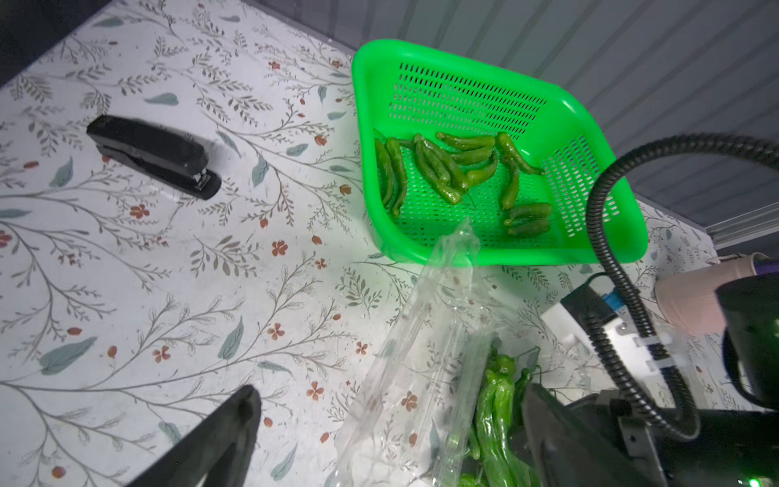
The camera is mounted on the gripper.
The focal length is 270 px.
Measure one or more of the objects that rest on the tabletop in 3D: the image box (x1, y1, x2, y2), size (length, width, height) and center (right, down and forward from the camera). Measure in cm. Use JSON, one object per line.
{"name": "black stapler", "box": [87, 115, 221, 200], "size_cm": [10.3, 2.8, 4.8], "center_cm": [-22.0, -7.7, 25.6]}

